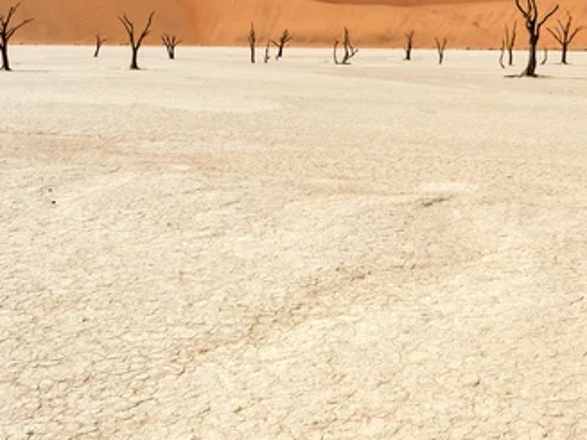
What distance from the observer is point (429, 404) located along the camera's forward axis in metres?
3.13

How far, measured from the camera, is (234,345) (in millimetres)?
3756

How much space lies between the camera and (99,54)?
50384 millimetres

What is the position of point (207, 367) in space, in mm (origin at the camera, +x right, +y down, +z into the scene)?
(-400, 686, 3527)

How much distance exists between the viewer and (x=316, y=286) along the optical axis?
4546 mm

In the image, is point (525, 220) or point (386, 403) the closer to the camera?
point (386, 403)

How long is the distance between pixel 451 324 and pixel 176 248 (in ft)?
7.12

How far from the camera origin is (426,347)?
144 inches

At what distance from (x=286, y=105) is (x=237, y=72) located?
13.1 m

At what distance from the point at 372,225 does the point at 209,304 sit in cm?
191

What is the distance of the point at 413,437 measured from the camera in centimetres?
289

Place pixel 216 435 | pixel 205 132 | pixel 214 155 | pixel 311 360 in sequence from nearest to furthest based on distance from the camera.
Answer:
pixel 216 435, pixel 311 360, pixel 214 155, pixel 205 132

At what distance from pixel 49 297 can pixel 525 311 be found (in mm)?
2712

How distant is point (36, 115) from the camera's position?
1252cm

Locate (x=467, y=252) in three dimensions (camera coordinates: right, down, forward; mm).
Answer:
(1207, 223, 5119)

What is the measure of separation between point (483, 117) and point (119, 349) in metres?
10.7

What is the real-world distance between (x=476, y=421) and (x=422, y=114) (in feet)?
36.8

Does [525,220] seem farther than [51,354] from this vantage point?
Yes

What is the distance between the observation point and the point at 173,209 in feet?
20.8

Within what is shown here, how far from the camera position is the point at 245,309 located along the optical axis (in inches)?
165

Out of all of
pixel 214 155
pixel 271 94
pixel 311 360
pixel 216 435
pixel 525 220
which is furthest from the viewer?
pixel 271 94

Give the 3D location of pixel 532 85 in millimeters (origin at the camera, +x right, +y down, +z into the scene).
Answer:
(7209, -4066, 22089)
